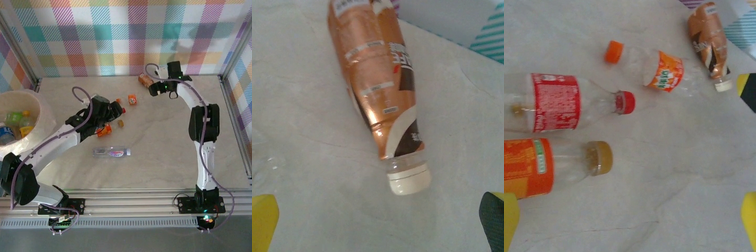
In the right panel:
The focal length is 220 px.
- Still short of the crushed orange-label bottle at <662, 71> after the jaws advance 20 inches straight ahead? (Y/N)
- N
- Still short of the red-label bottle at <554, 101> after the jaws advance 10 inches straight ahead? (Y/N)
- N
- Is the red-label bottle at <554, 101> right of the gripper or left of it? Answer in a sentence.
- With respect to the fingers, the red-label bottle at <554, 101> is located on the left.
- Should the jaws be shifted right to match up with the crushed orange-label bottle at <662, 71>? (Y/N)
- Y
